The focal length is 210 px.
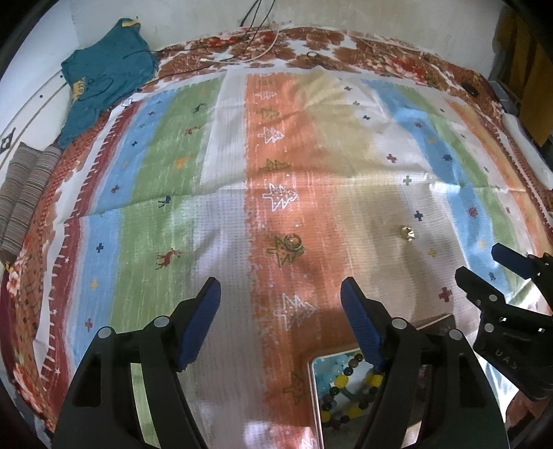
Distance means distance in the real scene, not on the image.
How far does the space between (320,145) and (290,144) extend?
1.84 inches

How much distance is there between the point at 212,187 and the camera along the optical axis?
26.2 cm

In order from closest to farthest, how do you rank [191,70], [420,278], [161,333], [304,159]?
[161,333] < [420,278] < [304,159] < [191,70]

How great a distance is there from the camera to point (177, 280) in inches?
8.10

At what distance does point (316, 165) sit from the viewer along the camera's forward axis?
28.4 cm

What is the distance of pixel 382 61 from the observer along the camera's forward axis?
508 mm

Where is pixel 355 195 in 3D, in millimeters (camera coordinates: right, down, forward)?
(98, -42, 263)

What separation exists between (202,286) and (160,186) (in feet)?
0.535

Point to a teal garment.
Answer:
(103, 76)

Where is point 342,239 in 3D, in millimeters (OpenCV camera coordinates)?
(72, 14, 238)

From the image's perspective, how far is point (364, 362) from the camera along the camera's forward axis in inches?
6.65

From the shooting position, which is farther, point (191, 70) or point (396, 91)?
point (191, 70)

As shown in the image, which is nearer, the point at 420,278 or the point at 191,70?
the point at 420,278

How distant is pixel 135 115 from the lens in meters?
0.376

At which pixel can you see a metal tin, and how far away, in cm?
[316, 397], 11.3 cm

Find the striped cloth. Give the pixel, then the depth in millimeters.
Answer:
[172, 224], 234 millimeters

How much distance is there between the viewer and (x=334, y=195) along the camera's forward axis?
26.3cm

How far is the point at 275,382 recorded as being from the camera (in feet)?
0.523

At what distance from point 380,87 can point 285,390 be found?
64.3cm

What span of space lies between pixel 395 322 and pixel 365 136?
324mm
